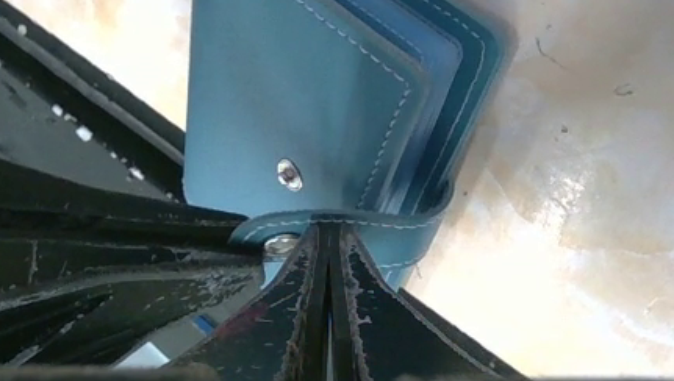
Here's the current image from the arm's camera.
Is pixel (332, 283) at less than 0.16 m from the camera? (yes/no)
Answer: Yes
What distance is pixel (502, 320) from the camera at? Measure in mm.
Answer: 183 mm
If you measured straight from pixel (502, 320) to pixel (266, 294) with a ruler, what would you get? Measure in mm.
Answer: 99 mm
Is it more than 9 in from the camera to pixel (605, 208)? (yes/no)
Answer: No
